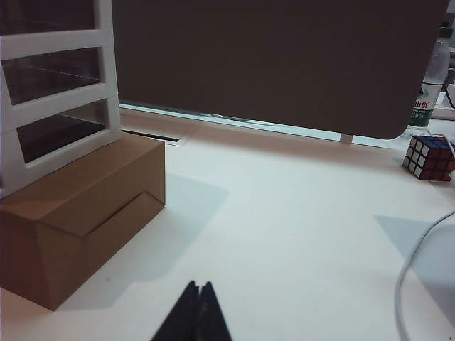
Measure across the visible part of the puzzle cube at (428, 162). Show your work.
Actual size ≈ 7.8 cm
Edges: (428, 179), (430, 135)
Size in pixels = √((430 - 428)² + (179 - 135)²) = 44 px
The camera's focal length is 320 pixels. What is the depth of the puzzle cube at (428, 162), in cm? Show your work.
Depth = focal length · actual size / size in pixels = 320 · 7.8 / 44 = 56.7 cm
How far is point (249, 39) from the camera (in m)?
0.61
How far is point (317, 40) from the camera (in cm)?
58.0
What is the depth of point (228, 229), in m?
0.39
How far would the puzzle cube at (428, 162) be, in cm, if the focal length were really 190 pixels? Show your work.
Depth = focal length · actual size / size in pixels = 190 · 7.8 / 44 = 33.7 cm
